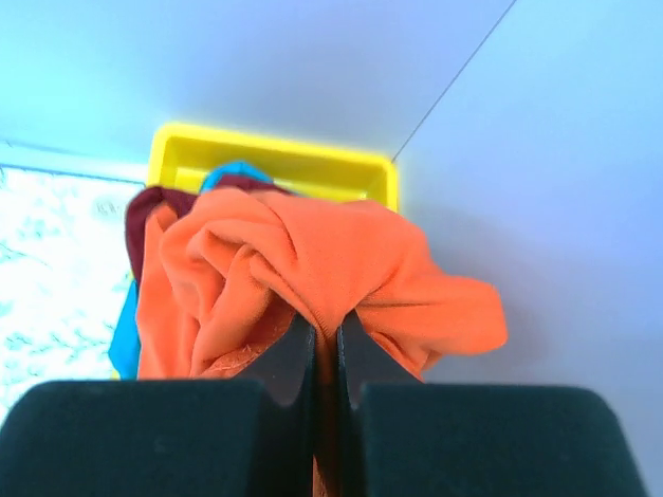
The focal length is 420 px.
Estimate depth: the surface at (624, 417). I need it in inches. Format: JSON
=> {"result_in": 7.0}
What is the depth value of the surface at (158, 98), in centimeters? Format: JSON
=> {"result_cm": 37.1}
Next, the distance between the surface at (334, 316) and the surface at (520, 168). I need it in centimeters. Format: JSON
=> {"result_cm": 19.7}
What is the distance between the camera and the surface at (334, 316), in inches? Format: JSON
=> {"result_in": 4.5}
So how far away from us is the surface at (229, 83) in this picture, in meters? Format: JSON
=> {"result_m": 0.352}
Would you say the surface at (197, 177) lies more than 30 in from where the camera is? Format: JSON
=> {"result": false}
